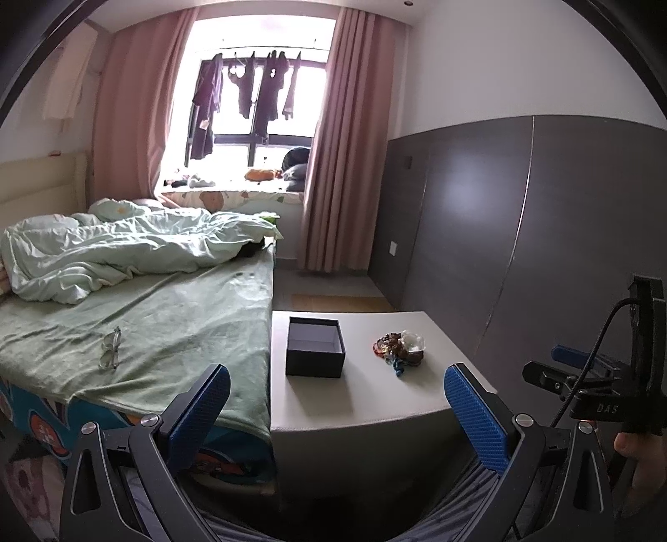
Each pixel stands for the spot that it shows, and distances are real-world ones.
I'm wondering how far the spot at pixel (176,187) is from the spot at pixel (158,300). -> Approximately 1.79 meters.
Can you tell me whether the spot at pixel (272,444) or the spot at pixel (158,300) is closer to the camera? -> The spot at pixel (272,444).
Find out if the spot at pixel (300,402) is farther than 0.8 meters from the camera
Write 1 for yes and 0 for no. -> 0
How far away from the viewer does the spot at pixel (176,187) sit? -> Approximately 1.82 meters.
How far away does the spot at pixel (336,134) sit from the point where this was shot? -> Approximately 1.61 meters.
